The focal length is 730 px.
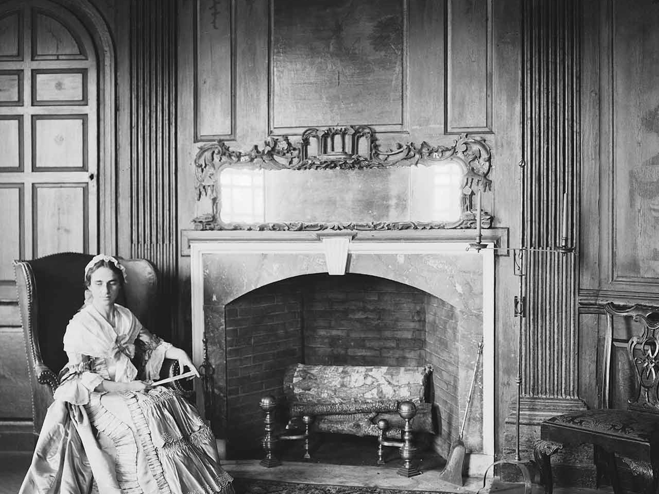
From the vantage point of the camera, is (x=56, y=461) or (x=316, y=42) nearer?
(x=56, y=461)

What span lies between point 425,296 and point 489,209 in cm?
94

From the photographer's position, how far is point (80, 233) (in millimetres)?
4704

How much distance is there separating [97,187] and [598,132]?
3.10 meters

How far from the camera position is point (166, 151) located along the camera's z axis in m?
4.61

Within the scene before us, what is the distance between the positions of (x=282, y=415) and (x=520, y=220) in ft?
6.95

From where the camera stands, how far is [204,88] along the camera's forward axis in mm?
4602

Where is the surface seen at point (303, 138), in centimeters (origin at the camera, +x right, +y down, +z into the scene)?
(-16, -67, 449)

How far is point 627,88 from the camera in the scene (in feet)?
13.5

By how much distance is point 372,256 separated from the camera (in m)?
4.48

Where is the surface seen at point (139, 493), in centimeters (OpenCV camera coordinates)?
(-94, 122, 356)

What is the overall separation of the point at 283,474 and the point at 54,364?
4.91 ft

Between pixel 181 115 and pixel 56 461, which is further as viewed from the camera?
pixel 181 115

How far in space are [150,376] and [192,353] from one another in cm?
60

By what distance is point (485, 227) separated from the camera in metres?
4.30

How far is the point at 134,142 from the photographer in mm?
4634

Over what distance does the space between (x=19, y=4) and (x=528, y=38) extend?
3248 mm

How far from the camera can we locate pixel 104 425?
3.61 metres

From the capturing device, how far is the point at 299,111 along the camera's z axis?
452 cm

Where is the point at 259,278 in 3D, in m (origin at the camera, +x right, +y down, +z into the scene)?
(-0.45, 0.20, 4.61)
